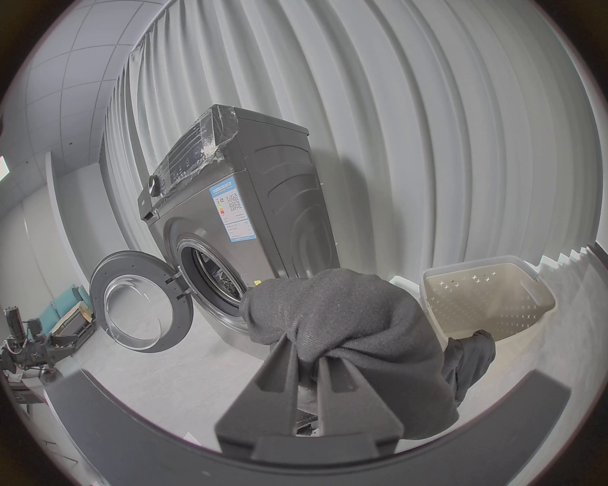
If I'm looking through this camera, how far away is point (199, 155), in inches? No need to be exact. 9
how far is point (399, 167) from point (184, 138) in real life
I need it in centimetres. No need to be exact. 76
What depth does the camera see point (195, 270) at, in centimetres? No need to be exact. 57
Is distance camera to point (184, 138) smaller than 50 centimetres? yes
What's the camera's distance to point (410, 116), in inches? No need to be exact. 18
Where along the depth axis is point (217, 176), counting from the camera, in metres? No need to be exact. 0.25
